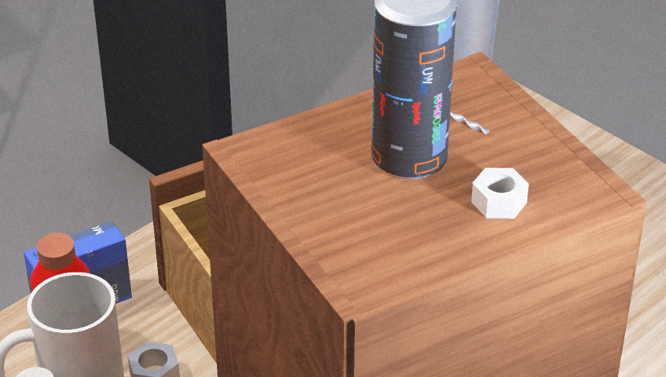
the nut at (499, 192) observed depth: 1.08 metres
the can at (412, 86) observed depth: 1.04 metres
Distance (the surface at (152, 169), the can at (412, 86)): 2.02 metres
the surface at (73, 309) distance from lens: 1.29 metres
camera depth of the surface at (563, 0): 3.50 metres
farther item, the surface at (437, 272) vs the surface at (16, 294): the surface at (16, 294)
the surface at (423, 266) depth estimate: 1.03 metres
